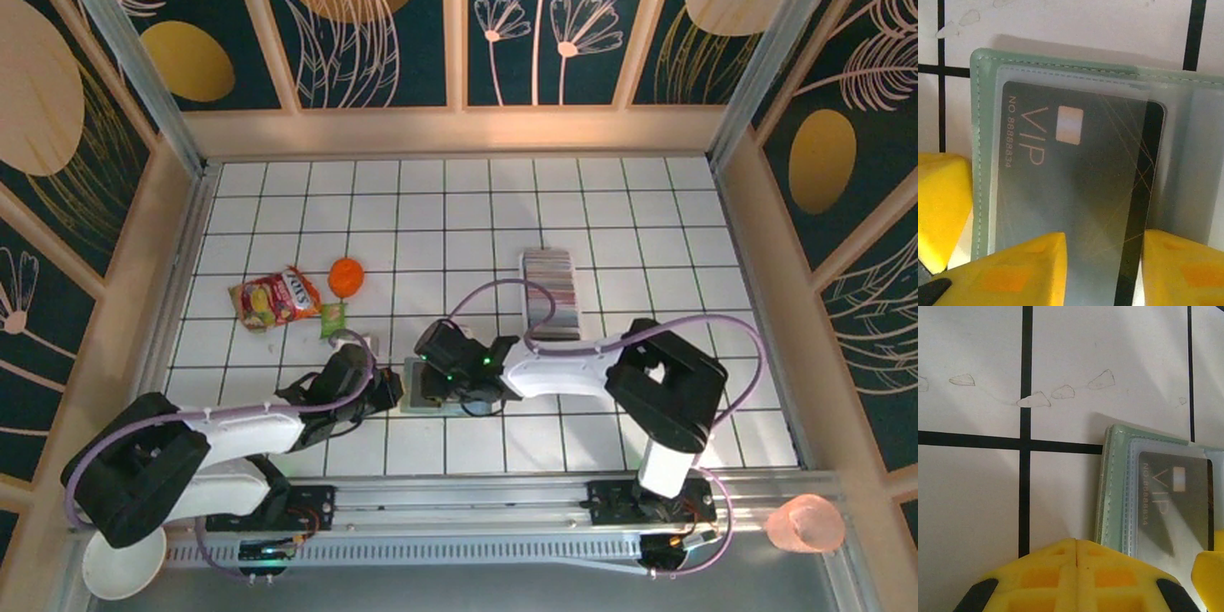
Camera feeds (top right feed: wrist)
My camera shows the grey card at (1081, 172); should I move up or down in this frame to point straight at it? up
Guess how far the grey card at (1081, 172) is from the lens. (in inches) No need to be exact. Don't use digits. four inches
